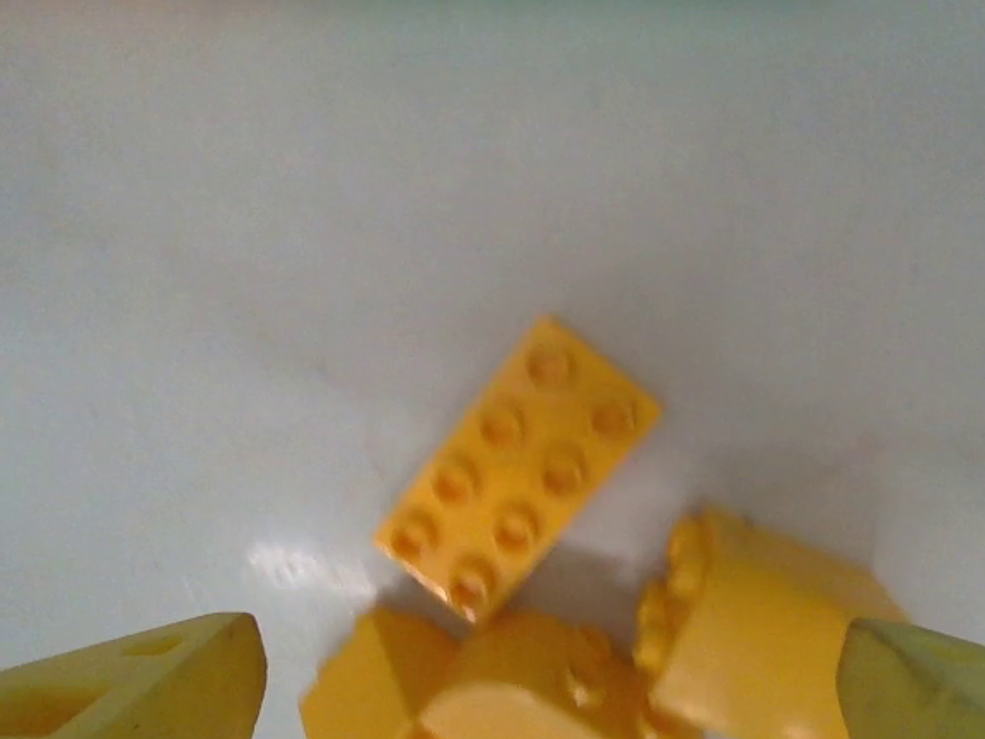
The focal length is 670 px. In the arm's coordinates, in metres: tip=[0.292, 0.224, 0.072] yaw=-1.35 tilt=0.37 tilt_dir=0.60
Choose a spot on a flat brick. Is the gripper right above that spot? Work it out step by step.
Flat brick: at (516, 470)
Spot straight below the gripper: (587, 529)
Gap right in the picture ≈ -0.014 m
Gap up in the picture ≈ 0.015 m
Picture right, in the arm's axes = (cos(yaw), sin(yaw)) = (cos(-1.35), sin(-1.35)) = (0.219, -0.976)
Picture up, in the arm's axes = (-sin(yaw), cos(yaw)) = (0.976, 0.219)
Move = gap right × picture right + gap up × picture up = -0.014 × (0.219, -0.976) + 0.015 × (0.976, 0.219) = (0.012, 0.017) m
New position = tip + move = (0.292, 0.224) + (0.012, 0.017) = (0.304, 0.241) m
Distance to move = √(0.012² + 0.017²) = 0.021 m
Lined up (within 0.02 m)? 0.021 ≥ 0.02, so no
